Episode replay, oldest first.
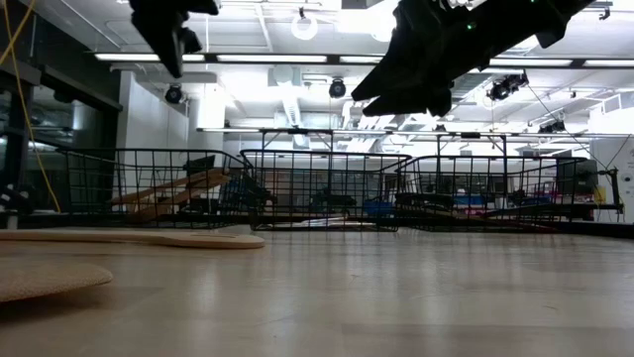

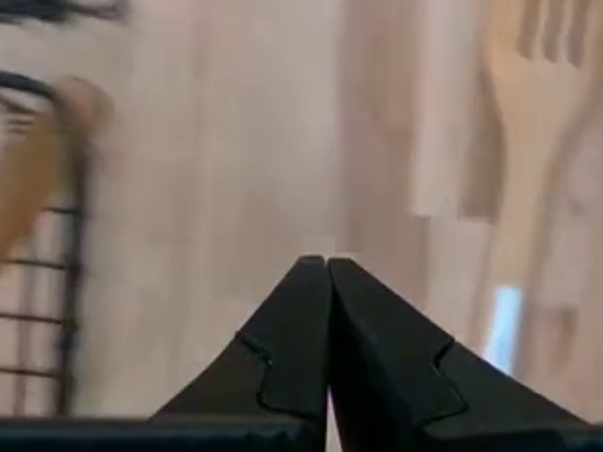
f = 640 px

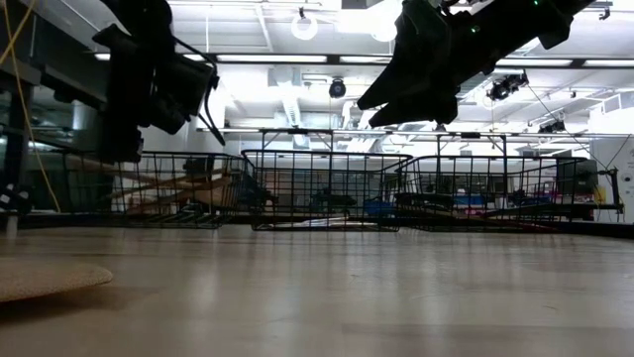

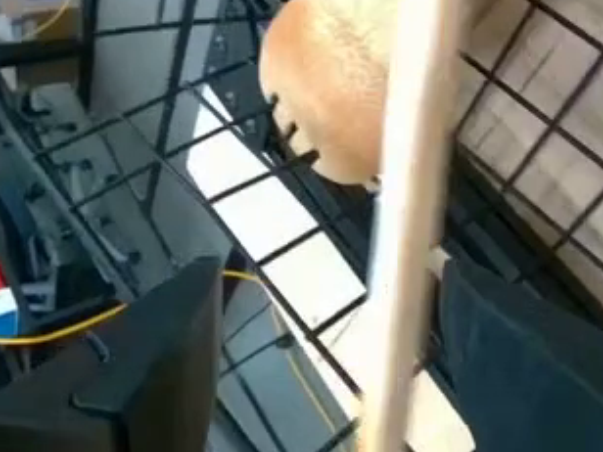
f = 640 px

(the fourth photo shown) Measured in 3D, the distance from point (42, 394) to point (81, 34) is 316 cm.
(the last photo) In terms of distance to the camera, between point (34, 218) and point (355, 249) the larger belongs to point (34, 218).
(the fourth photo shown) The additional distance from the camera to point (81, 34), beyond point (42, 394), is 284 cm.
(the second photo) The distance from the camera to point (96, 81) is 31 cm.
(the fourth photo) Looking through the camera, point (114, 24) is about 261 cm away.
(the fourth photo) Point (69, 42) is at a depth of 290 cm.
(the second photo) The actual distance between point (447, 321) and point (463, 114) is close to 10 cm.
